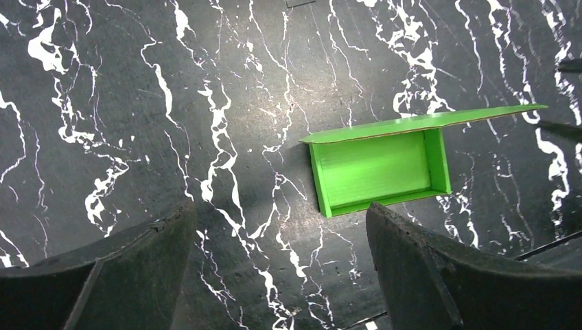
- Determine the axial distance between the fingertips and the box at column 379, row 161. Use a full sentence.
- In the pointing direction, the distance still to close between the jaws and the box at column 379, row 161 is 118 mm.
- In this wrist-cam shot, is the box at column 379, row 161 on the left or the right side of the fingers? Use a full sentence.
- Relative to the gripper, the box at column 379, row 161 is on the right.
